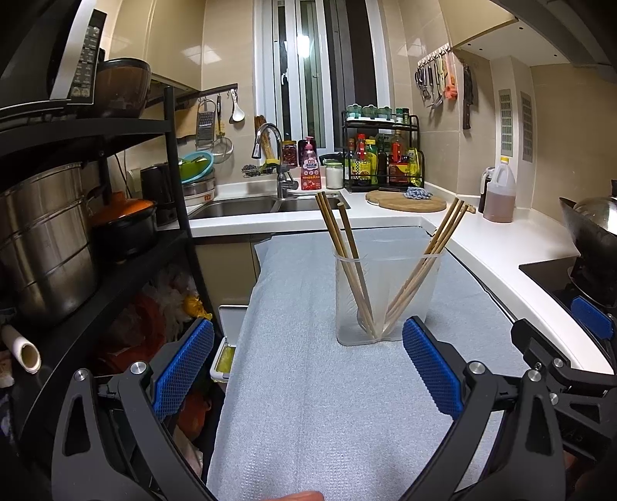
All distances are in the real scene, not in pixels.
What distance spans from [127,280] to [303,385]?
46.2 centimetres

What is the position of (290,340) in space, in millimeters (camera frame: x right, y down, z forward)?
(-29, 143, 357)

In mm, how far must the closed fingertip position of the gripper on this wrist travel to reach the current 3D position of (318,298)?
329

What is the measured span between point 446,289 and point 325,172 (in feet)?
3.012

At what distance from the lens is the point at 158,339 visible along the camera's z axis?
58.4 cm

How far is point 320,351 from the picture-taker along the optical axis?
13.16 inches

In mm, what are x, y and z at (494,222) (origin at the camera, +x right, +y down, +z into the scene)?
(676, -102, 666)

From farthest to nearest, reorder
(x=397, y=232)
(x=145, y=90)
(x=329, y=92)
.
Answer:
(x=329, y=92), (x=397, y=232), (x=145, y=90)

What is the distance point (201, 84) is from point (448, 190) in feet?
4.570

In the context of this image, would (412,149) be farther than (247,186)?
No

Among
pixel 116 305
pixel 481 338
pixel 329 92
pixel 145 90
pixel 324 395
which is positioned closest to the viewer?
pixel 324 395

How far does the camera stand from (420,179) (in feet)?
3.530

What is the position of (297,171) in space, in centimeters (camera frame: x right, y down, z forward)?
(-6.5, -43.2, 123.8)

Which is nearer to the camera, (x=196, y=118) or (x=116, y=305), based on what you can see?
(x=116, y=305)

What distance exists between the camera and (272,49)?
1.030 metres

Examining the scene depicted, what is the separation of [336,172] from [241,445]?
46.42 inches

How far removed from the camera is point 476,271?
0.446 m

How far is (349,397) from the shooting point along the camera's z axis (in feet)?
0.837

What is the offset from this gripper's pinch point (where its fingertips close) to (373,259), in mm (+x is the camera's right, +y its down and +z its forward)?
(79, -25, 152)

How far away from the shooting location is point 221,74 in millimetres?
986

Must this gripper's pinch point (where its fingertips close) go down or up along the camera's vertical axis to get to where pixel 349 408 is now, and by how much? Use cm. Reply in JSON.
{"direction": "down", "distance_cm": 15.7}

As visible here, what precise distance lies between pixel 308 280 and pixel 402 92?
3.955 ft

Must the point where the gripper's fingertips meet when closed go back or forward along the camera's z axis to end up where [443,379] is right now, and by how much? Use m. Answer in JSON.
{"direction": "back", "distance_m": 0.062}

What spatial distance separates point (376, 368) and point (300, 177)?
111.5cm

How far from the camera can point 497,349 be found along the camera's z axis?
0.271 metres

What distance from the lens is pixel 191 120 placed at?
1069 millimetres

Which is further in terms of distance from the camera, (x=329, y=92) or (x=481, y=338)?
(x=329, y=92)
